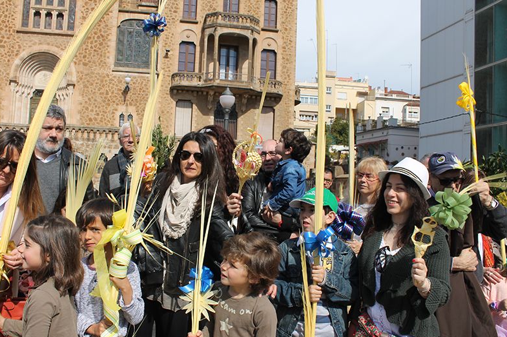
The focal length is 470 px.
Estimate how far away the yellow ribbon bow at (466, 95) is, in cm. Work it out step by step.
Edge pixels: (468, 83), (465, 110)
True size ≈ 21.6 cm
Size in pixels = √((468 − 465)² + (110 − 83)²) = 27 px
Depth = focal length × true size ÷ size in pixels = 470 × 21.6 ÷ 27 = 376.0 cm
